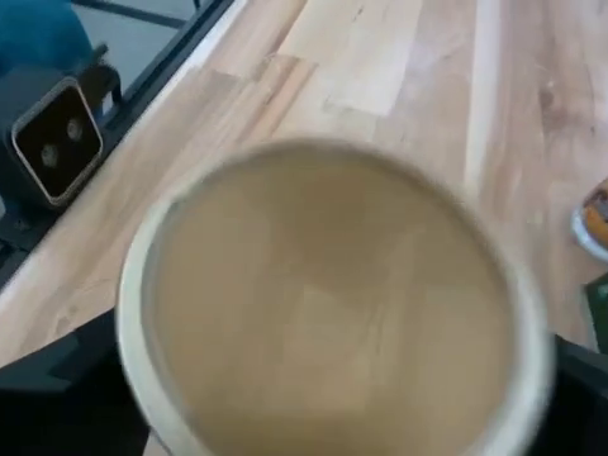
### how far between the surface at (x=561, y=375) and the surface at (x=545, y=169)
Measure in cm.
21.0 cm

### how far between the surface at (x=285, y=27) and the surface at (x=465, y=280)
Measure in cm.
28.7 cm

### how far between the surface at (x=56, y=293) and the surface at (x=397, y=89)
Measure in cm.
23.0 cm

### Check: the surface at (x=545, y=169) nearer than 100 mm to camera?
no

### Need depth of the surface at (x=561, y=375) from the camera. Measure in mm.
67 mm

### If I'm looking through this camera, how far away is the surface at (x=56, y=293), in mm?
164 mm

